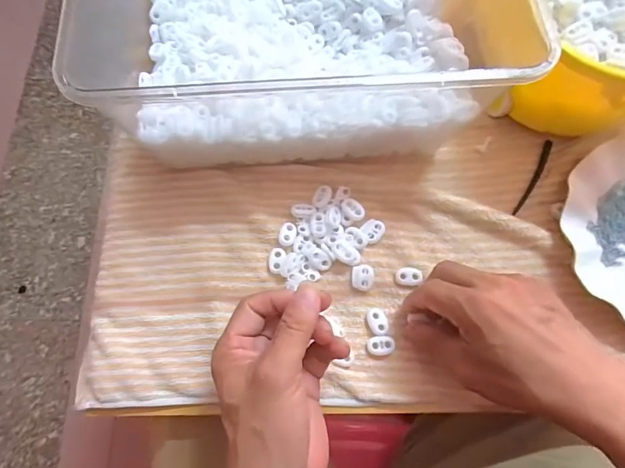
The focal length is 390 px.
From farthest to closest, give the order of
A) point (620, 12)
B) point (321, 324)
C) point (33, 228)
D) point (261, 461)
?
point (33, 228) → point (620, 12) → point (321, 324) → point (261, 461)

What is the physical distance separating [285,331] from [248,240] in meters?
0.13

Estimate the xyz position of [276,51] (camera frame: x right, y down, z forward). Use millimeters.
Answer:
(-32, -159, 339)

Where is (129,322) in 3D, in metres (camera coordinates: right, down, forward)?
(-0.155, 0.075, 0.323)

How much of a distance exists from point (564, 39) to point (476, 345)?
0.28 meters

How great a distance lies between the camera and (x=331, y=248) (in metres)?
0.34

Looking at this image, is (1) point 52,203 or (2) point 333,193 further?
(1) point 52,203

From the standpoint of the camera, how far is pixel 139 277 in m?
0.34

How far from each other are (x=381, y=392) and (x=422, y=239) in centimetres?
13.4

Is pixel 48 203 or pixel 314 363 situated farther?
pixel 48 203

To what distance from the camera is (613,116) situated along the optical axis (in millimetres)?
306

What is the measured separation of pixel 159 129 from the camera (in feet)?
0.98

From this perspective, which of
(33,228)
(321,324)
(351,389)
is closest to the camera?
(321,324)

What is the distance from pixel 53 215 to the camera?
0.88m

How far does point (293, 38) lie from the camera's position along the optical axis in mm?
348

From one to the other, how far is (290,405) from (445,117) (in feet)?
0.76

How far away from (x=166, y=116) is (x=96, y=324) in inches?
7.21

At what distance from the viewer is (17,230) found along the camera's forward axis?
853 millimetres

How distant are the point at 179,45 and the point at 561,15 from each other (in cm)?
33.1

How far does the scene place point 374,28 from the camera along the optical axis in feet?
1.19

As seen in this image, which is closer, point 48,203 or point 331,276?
point 331,276

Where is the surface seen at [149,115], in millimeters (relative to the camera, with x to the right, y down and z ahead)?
(-131, -95, 305)

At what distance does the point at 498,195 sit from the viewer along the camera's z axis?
1.205 ft
